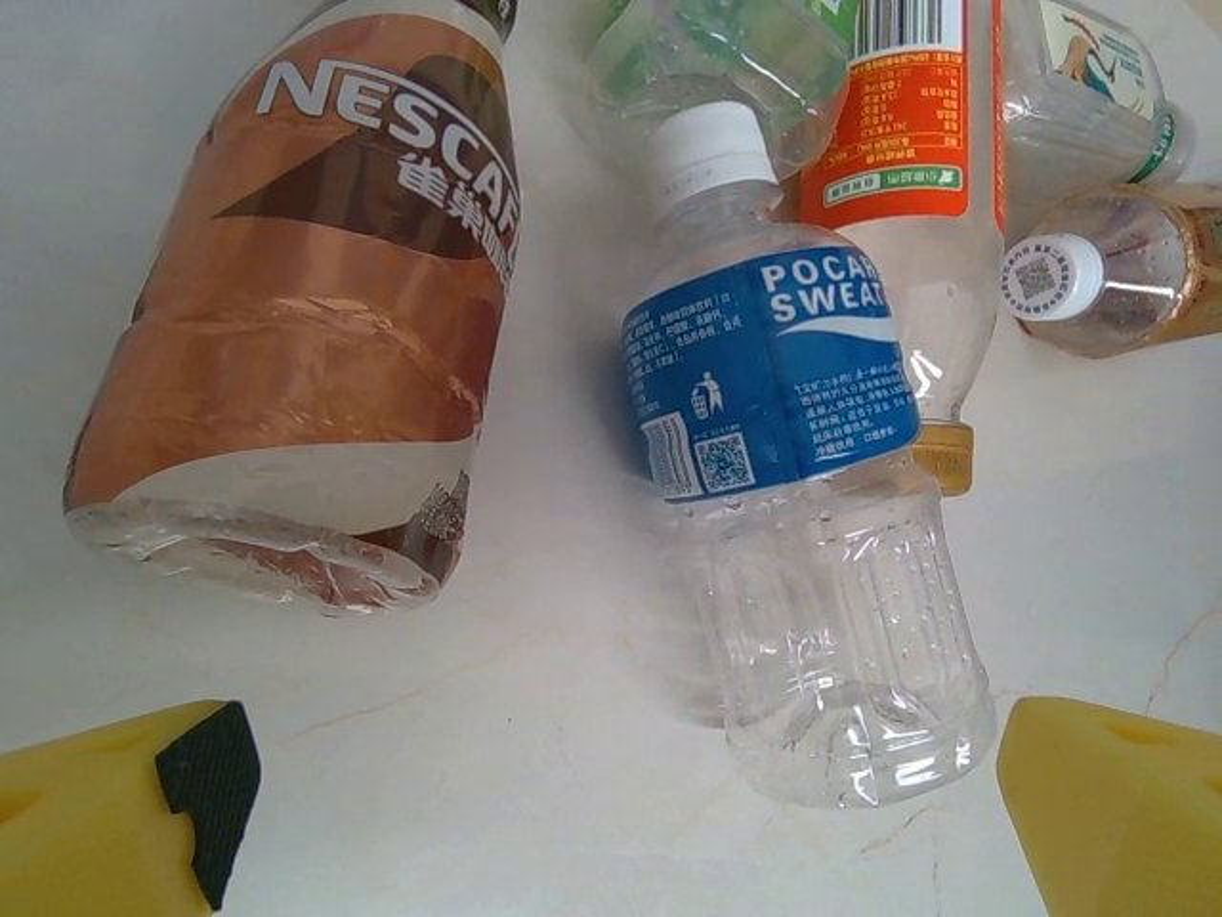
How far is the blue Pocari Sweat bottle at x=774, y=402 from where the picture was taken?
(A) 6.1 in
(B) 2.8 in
A
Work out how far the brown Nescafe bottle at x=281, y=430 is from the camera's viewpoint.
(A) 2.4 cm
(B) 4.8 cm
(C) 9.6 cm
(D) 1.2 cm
C
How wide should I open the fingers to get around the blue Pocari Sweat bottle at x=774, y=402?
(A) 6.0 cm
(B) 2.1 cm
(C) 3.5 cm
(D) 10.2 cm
A
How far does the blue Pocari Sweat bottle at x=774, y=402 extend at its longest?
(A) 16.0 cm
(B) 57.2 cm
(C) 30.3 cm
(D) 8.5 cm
A
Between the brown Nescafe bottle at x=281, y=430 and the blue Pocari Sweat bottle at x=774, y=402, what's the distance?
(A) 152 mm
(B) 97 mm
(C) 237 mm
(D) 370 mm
B
